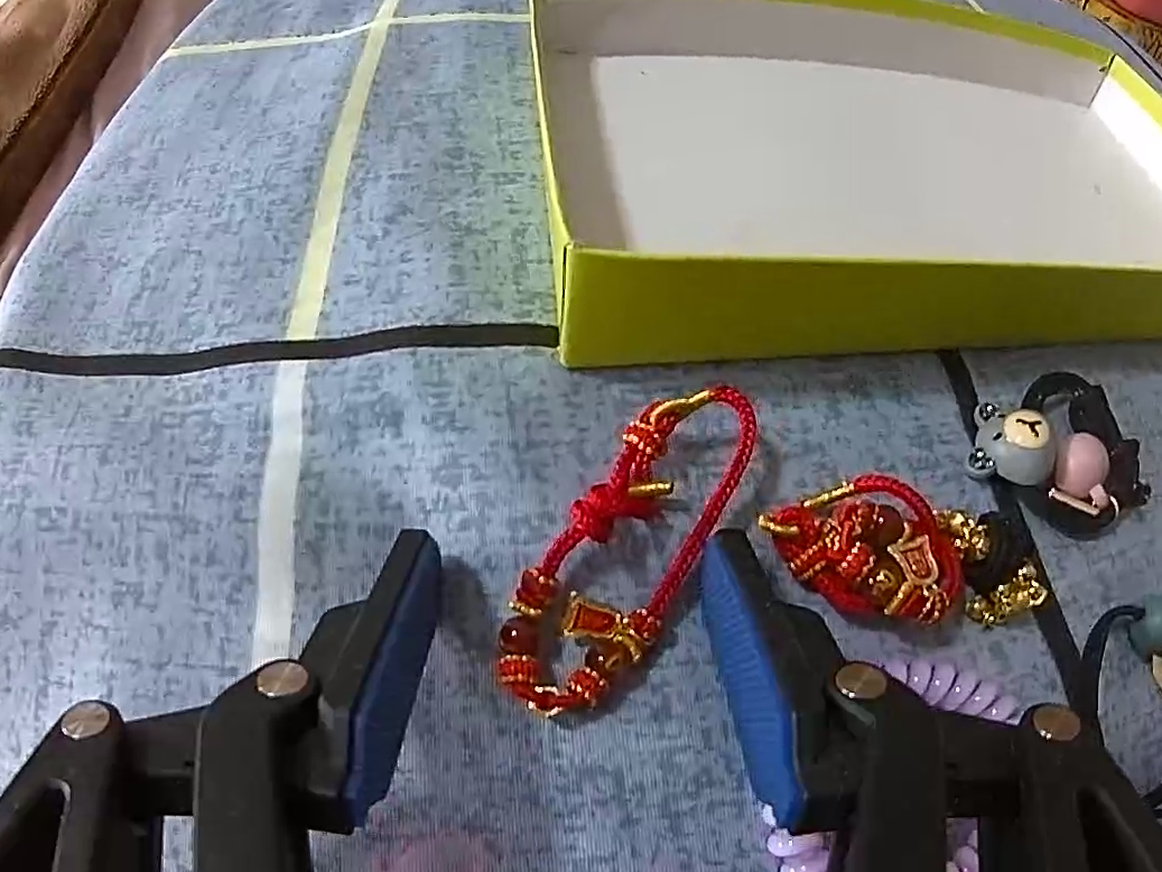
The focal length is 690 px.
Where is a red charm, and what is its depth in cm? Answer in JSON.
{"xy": [619, 638], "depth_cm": 11.1}
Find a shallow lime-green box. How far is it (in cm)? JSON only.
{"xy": [780, 167], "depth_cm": 19.2}
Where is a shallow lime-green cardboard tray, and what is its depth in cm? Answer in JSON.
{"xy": [624, 304], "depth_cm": 13.1}
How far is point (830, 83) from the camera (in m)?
0.23
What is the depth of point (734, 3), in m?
0.22
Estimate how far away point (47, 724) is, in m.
0.09
